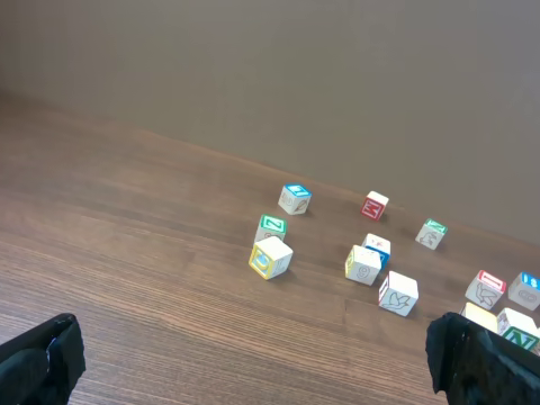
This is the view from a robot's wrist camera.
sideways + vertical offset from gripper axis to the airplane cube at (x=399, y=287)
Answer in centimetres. 14 centimetres right, 17 centimetres down
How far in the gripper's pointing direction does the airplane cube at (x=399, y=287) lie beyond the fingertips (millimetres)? 229 millimetres
